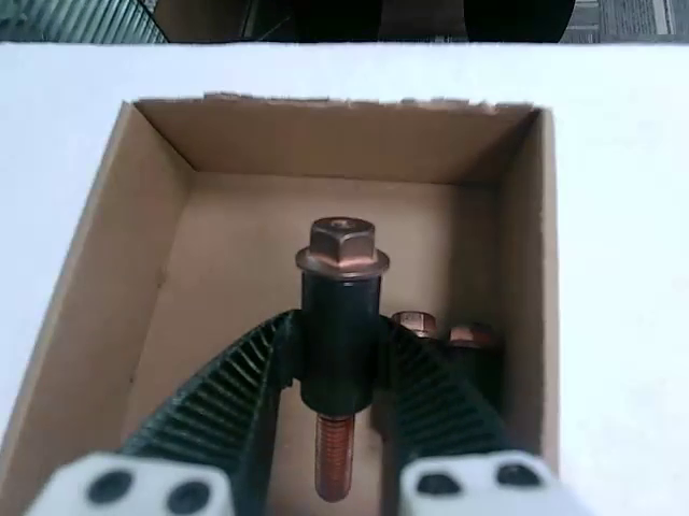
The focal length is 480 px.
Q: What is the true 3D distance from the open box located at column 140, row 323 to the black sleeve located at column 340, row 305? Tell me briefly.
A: Around 4.8in, point to point.
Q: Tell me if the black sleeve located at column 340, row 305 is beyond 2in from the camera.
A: yes
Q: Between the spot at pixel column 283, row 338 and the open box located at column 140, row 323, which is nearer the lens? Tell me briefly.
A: Closer: the spot at pixel column 283, row 338
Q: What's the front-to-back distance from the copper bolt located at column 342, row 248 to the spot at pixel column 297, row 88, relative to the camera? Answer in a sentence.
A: The spot at pixel column 297, row 88 sits 5.3in further back.
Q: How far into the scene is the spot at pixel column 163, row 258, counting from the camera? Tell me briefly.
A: Looks like 8.5in.
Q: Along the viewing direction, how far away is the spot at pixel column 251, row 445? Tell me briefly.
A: Approximately 3.5in.
